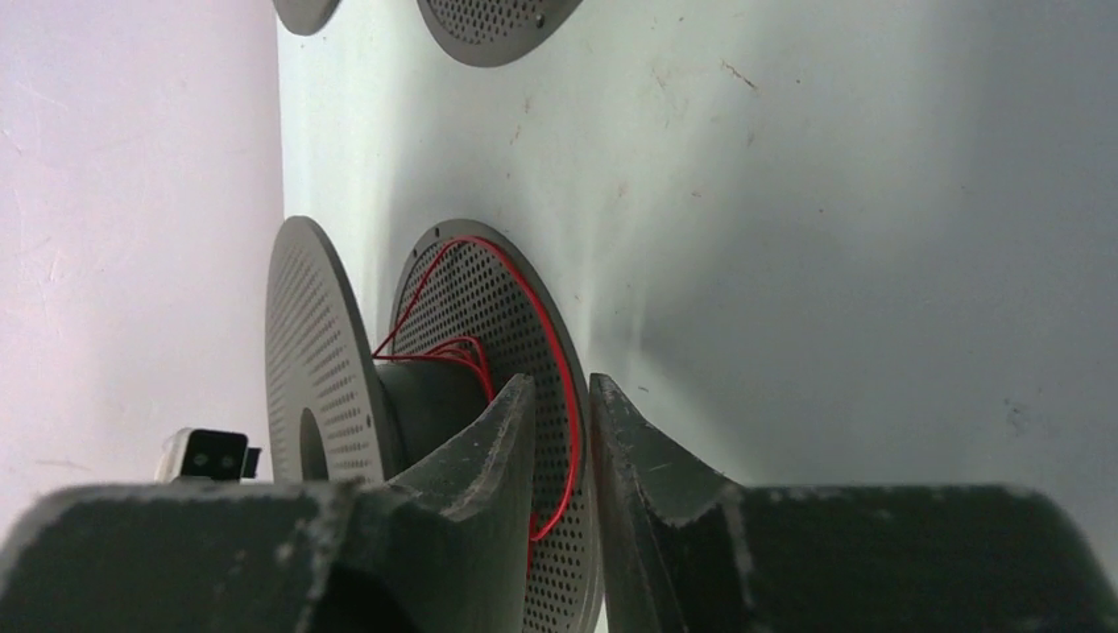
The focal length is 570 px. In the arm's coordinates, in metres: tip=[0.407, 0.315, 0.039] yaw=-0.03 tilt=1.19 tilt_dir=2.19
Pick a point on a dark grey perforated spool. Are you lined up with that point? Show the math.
Dark grey perforated spool: pixel (475, 303)
Spot straight below the gripper: (619, 377)
Gap right in the image ≈ -0.088 m
Gap up in the image ≈ 0.019 m
Image right, in the arm's axes = (cos(yaw), sin(yaw)) = (cos(-0.03), sin(-0.03)) = (1.000, -0.030)
Image up, in the arm's axes = (-sin(yaw), cos(yaw)) = (0.030, 1.000)
Move = gap right × image right + gap up × image up = -0.088 × (1.000, -0.030) + 0.019 × (0.030, 1.000) = (-0.087, 0.022) m
New position = tip + move = (0.407, 0.315) + (-0.087, 0.022) = (0.320, 0.337) m
Length of the move = √((-0.087)² + 0.022²) = 0.090 m
Lined up (within 0.02 m)? 0.090 ≥ 0.02, so no
